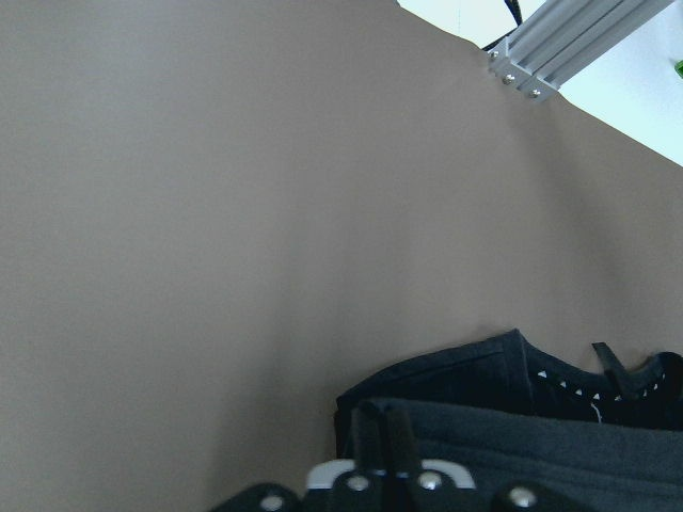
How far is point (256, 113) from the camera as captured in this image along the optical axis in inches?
13.64

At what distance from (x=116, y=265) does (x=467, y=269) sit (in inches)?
9.72

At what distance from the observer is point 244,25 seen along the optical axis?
1.208ft

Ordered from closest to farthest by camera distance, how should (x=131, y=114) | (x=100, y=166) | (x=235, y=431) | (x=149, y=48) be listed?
(x=235, y=431) → (x=100, y=166) → (x=131, y=114) → (x=149, y=48)

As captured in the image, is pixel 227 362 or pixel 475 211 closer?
pixel 227 362

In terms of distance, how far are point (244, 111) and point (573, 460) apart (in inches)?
11.17

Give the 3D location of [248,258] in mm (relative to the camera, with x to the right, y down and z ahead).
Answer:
(-56, 0, 296)

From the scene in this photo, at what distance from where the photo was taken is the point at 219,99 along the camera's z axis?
33.6cm

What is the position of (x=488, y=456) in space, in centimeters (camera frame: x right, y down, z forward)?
(6.4, 8.6, 21.7)

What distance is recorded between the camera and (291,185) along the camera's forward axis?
1.102 feet

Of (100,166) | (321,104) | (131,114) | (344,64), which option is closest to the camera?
(100,166)

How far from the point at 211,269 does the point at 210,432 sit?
89 mm

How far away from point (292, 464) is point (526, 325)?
219 mm

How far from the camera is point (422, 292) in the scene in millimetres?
350

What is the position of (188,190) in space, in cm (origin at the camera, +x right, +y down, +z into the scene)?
(-9.2, -4.1, 29.7)

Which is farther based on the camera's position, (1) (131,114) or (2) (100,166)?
(1) (131,114)

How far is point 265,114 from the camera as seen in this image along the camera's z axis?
0.350 metres

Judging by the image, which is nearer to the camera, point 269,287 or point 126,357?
point 126,357

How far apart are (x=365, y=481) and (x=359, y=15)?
41.3 centimetres

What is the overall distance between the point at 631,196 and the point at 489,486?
461mm

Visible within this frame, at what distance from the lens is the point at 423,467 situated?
0.392ft

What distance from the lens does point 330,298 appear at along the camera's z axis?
1.025 ft

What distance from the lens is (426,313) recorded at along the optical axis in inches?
13.55
